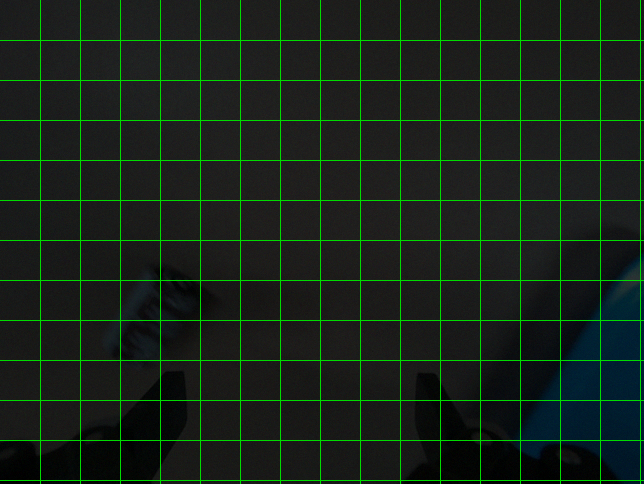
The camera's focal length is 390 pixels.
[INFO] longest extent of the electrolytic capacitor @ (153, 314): 5.4 centimetres
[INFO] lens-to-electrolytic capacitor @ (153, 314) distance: 19.2 centimetres
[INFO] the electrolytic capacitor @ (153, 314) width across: 3.0 centimetres
